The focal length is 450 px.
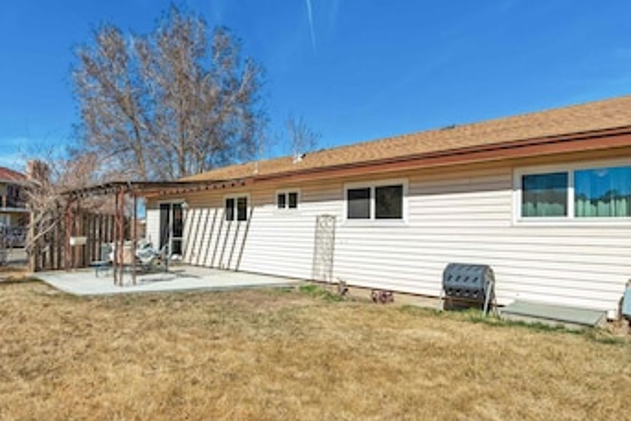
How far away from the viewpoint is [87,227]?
42.1ft

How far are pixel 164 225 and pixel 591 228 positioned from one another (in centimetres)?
1197

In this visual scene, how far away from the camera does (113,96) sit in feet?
70.0

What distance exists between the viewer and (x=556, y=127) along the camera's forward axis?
7767 millimetres

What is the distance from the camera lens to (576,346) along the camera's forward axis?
5698mm

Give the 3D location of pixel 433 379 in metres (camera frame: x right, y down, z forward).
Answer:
(1.04, 1.60, 4.36)

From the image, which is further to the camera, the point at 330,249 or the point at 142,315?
the point at 330,249

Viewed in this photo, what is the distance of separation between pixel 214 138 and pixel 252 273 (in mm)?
13260

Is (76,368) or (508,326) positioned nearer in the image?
(76,368)

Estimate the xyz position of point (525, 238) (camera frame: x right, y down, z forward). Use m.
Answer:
(3.07, 0.48, 7.57)

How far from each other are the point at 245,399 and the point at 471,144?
5.91 metres

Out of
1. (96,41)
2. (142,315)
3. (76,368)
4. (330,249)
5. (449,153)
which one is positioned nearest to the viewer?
(76,368)

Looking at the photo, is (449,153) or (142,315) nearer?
(142,315)

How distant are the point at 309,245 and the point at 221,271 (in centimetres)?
324

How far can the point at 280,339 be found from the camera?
18.0 ft

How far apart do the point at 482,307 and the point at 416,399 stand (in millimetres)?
4265

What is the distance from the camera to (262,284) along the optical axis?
32.8ft

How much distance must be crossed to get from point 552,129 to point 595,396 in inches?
180

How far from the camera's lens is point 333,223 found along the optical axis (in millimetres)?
10094

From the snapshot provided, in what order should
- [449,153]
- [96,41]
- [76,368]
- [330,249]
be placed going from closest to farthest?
[76,368], [449,153], [330,249], [96,41]

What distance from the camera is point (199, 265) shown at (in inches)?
533

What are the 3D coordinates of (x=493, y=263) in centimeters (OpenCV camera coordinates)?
(273, 91, 783)

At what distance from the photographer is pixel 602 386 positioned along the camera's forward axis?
14.4ft
